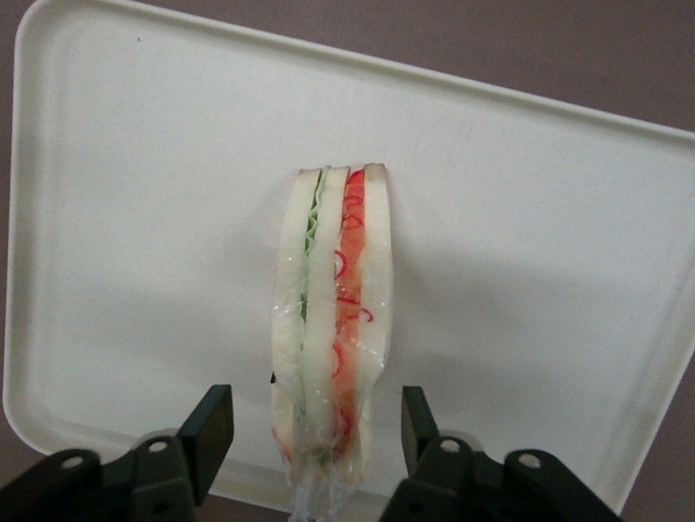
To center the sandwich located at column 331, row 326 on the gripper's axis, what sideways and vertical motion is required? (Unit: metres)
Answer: Go 0.005 m right and 0.028 m up.
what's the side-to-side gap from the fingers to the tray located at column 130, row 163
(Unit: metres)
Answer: I'd say 0.108 m left.
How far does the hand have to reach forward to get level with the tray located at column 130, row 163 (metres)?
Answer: 0.084 m.
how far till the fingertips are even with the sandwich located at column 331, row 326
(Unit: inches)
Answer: The sandwich located at column 331, row 326: 0.3 in.
